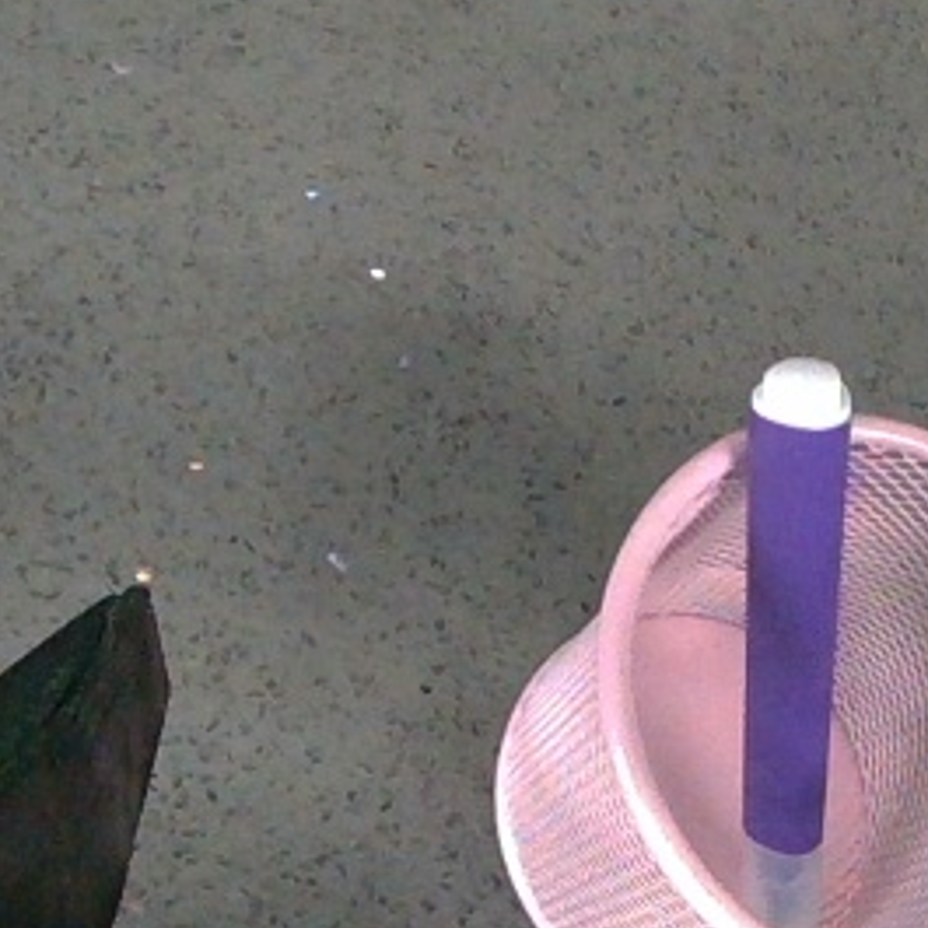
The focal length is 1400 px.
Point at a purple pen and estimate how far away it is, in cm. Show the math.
Pixel: (803, 407)
Edges: (745, 647), (836, 653)
Span in the image = sqrt((836 - 745)**2 + (653 - 647)**2) = 91 px
Real span ~ 1.4 cm
Distance from the camera = focal length * real span / span in the image = 1400 * 1.4 / 91 = 21.5 cm
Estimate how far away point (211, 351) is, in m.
0.314
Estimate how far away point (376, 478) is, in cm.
30.9
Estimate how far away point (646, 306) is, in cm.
35.0
